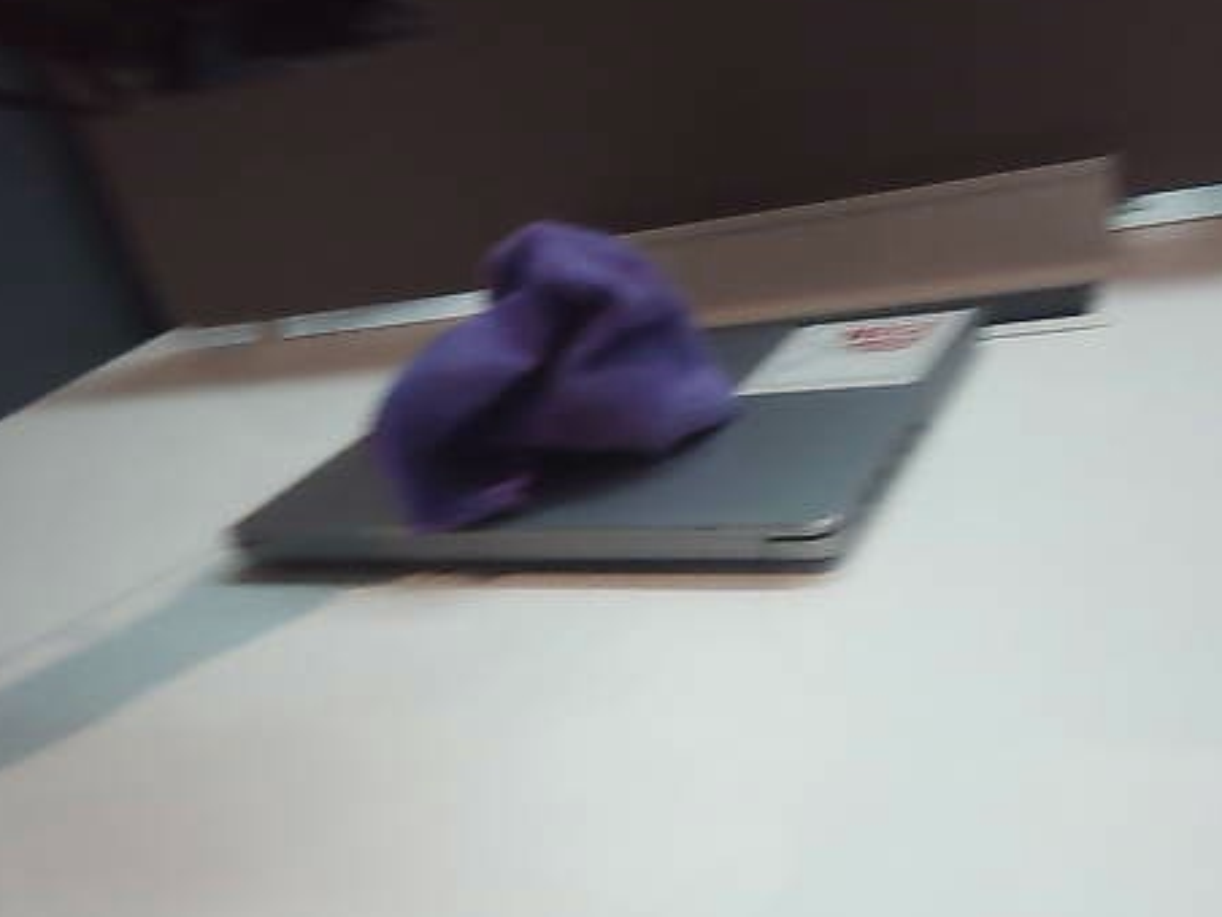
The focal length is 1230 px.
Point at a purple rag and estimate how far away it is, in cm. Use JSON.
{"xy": [585, 358], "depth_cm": 53.0}
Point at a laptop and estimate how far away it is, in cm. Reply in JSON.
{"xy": [777, 488], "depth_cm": 49.3}
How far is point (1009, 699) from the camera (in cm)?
37.1
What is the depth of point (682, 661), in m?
0.436
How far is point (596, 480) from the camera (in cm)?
54.6
